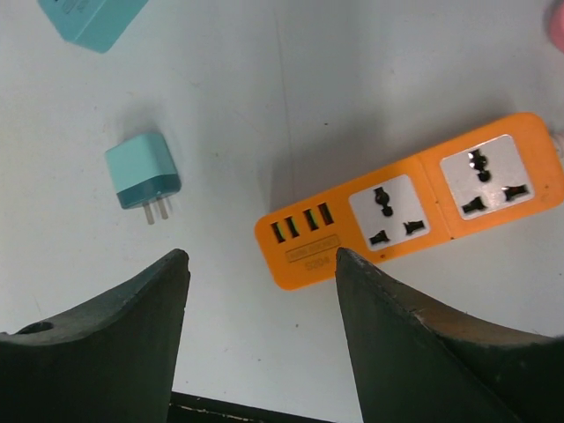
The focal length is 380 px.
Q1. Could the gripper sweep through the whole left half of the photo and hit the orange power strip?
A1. no

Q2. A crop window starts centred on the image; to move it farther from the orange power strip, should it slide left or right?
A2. left

